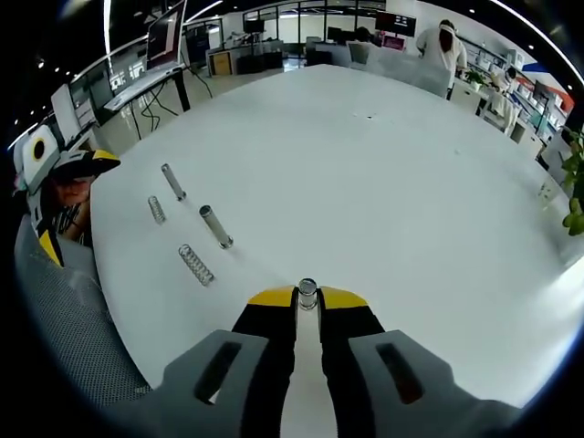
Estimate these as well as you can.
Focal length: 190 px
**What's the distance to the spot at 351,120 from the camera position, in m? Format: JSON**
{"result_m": 0.410}

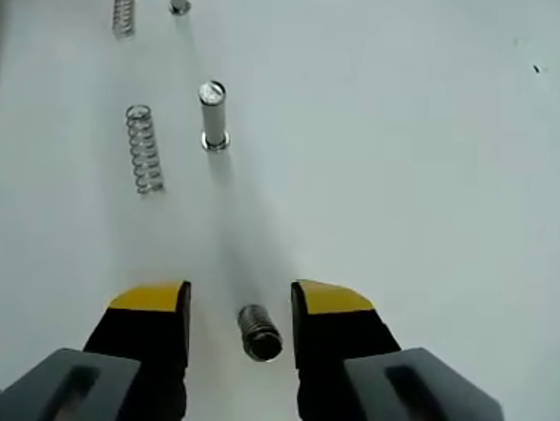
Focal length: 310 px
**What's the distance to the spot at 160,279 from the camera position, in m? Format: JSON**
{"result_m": 0.160}

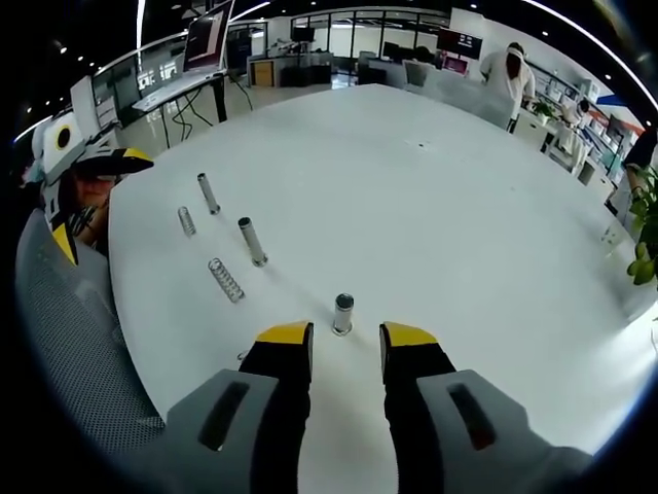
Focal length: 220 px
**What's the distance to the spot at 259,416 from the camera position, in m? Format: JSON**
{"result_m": 0.046}

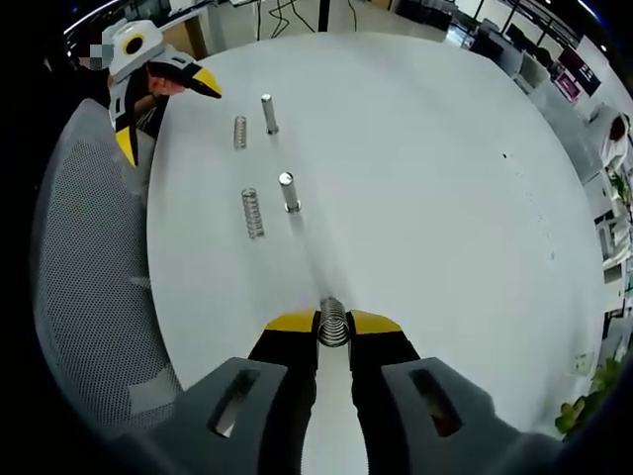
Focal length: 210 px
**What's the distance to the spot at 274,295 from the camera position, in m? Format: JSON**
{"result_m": 0.185}

